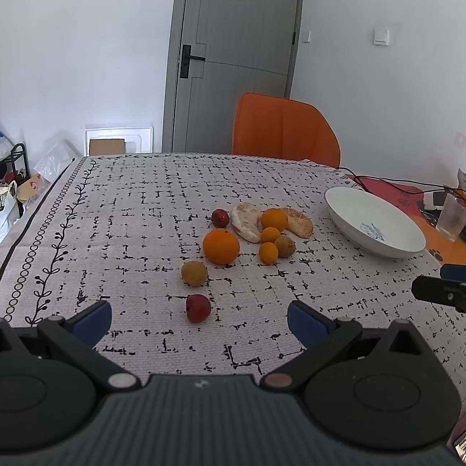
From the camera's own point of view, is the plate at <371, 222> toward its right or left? Right
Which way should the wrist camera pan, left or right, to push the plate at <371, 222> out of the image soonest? Left
